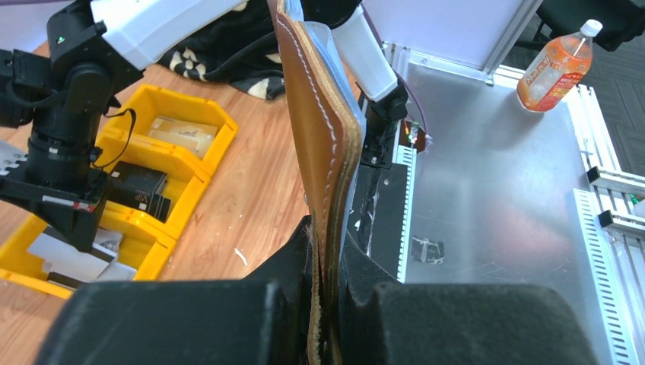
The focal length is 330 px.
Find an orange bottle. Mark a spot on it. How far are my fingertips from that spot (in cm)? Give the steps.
Where the fingertips would meet: at (326, 226), depth ≈ 14.9 cm
Orange bottle: at (560, 65), depth ≈ 67.8 cm
Ahead = object depth - fingertip depth = 67.8 - 14.9 = 52.9 cm
Right of the fingertips ≈ 48.7 cm
Down from the fingertips ≈ -27.1 cm
Distance = sqrt(ahead^2 + right^2 + down^2) = sqrt(52.9^2 + 48.7^2 + (-27.1)^2) = 76.8 cm
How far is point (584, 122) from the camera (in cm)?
79.5
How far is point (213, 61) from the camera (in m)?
0.690
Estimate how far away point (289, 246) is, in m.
0.108
